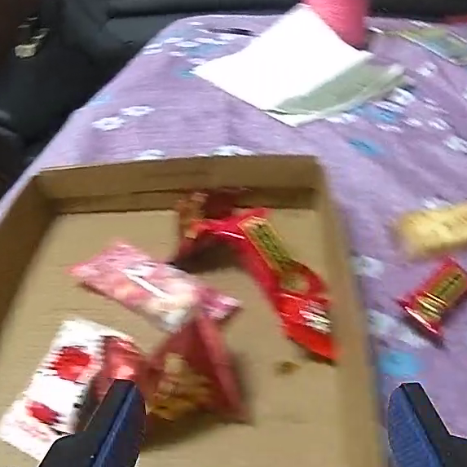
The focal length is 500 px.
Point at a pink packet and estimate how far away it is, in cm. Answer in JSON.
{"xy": [128, 275], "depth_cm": 27.1}
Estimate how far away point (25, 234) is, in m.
0.31
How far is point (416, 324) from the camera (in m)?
0.27
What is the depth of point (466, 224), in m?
0.32
